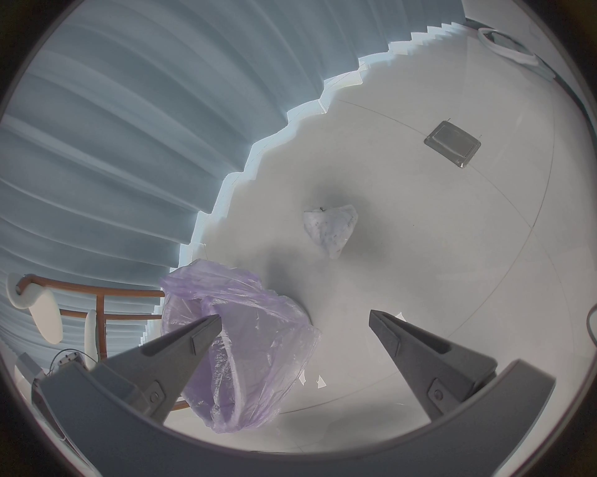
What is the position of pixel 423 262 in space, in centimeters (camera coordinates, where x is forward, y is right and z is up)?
(26.1, 24.4, -4.4)

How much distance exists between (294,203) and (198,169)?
41.6 cm

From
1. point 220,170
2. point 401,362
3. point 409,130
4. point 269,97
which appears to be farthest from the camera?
point 220,170

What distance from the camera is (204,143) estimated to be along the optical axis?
1.365 ft

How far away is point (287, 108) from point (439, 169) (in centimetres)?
53.8

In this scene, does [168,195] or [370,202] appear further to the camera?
[168,195]

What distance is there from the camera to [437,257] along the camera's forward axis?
0.25 m

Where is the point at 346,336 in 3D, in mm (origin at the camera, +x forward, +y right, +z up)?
(302, 103, -206)

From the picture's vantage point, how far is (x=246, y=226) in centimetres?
53.0

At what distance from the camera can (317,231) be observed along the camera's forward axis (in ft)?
1.13

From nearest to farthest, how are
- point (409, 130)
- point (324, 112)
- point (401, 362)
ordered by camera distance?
point (401, 362) < point (409, 130) < point (324, 112)

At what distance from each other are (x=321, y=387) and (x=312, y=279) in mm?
266

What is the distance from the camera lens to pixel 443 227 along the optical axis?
25.2 centimetres

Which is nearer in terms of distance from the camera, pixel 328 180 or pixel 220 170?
pixel 328 180

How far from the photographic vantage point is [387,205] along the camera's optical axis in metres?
0.32

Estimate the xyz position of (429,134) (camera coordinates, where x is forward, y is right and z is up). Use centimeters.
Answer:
(28.8, 33.5, 26.9)

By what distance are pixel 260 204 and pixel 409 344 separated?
20.58 inches

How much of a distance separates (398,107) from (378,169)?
0.24 meters

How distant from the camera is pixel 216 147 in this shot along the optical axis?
1.480ft

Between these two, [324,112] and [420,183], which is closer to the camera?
[420,183]

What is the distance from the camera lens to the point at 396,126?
0.34 meters

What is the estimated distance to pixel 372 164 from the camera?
355 mm

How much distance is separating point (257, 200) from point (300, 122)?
1.123ft
